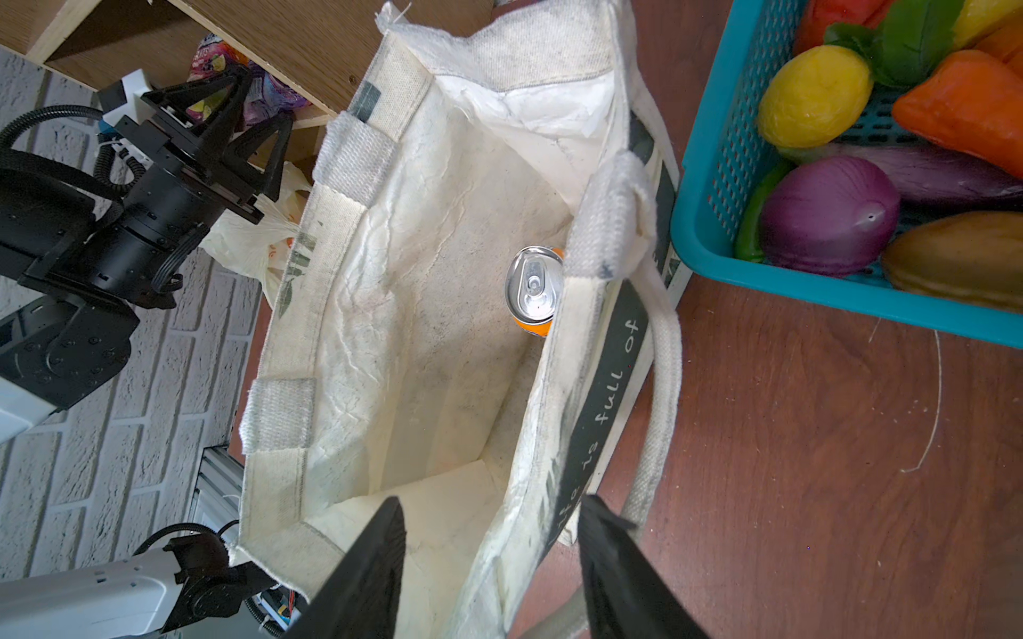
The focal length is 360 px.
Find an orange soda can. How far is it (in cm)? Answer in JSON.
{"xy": [534, 285], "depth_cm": 27.0}
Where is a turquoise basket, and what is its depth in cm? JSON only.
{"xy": [726, 163], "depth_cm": 24.8}
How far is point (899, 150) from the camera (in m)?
0.232
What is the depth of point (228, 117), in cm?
29.4
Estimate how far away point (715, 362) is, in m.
0.299
